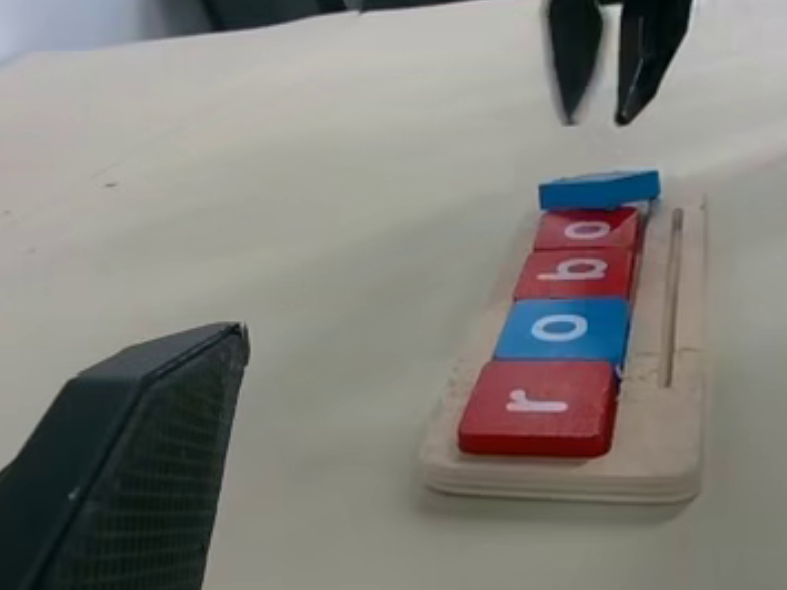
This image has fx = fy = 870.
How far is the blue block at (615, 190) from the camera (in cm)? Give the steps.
True size: about 4.0 cm
Edges: (539, 193), (659, 189)
Size in pixels = sqrt((659 - 539)^2 + (193 - 189)^2) = 120 px
Depth = focal length * true size / size in pixels = 870 * 4.0 / 120 = 29.0 cm
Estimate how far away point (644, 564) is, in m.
0.166
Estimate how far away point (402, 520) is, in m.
0.187
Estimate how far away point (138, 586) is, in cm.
6.9
